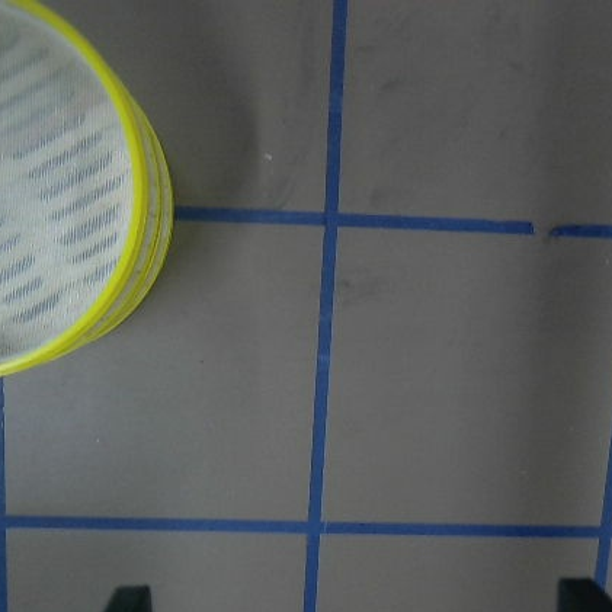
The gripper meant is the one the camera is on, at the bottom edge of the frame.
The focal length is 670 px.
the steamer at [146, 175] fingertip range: 0.28 m
